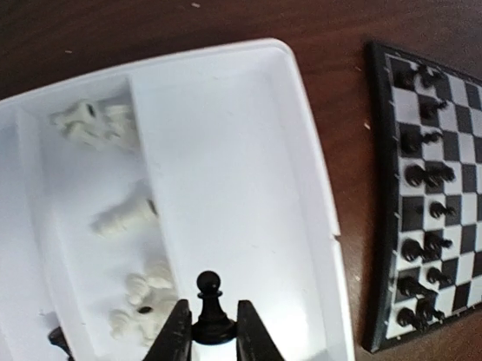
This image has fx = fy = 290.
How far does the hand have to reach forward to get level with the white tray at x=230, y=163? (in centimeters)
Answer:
12.3 cm.
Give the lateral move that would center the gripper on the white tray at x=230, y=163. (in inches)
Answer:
0.4 in right.
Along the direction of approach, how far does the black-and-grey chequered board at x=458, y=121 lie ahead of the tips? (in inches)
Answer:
6.5 in.
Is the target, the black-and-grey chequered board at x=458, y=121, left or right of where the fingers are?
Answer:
Right.
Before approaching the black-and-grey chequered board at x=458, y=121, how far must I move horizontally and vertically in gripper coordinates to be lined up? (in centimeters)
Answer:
25.3 cm right, 3.0 cm up.
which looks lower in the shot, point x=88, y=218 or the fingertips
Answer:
The fingertips.
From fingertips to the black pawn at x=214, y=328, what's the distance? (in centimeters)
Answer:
1.3 cm.
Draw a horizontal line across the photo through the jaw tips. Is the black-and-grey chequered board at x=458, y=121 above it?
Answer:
Yes.
